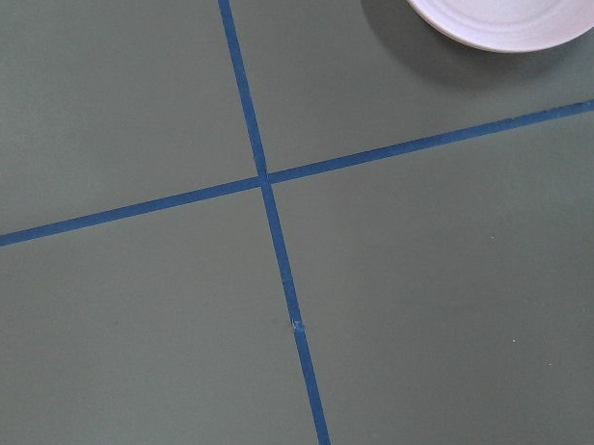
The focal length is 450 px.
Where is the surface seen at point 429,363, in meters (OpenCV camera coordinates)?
(0.119, 0.127, 0.403)

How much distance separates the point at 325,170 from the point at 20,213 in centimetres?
28.4

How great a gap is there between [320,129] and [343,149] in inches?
1.12

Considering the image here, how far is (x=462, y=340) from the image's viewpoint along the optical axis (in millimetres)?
403

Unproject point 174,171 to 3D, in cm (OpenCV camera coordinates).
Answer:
(-11.3, -4.7, 41.3)

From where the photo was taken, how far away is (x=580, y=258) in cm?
40.5

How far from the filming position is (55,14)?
421mm

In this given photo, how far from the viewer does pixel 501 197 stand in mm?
408

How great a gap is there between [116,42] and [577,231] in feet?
1.50

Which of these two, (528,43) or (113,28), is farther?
(113,28)

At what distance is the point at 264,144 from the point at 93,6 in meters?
0.21

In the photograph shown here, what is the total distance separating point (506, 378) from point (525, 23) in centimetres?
32.0

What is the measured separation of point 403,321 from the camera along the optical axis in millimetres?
405

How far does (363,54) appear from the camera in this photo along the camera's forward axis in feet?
1.36

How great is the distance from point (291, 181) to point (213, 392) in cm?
20.4

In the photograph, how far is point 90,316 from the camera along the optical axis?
408 millimetres

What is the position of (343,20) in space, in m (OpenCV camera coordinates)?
(0.043, -0.188, 0.416)

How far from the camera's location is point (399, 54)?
1.360 ft

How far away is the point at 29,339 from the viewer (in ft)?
1.34
